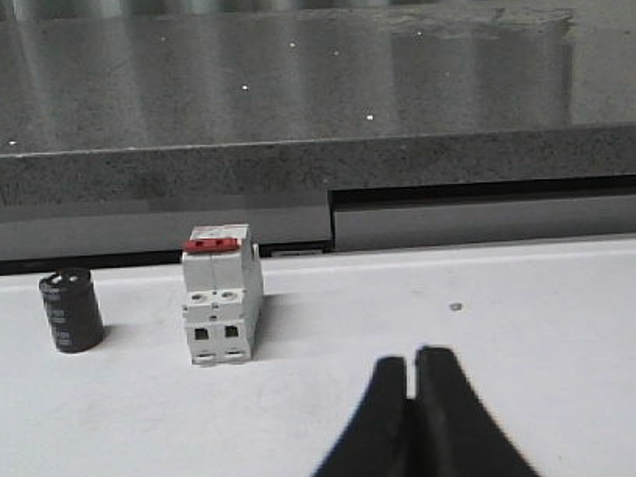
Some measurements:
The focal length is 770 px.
[request] Please, the length of the short black cylinder?
[reply] around 5.2 centimetres
[request] Need depth of the short black cylinder from the camera.
[reply] around 47.2 centimetres
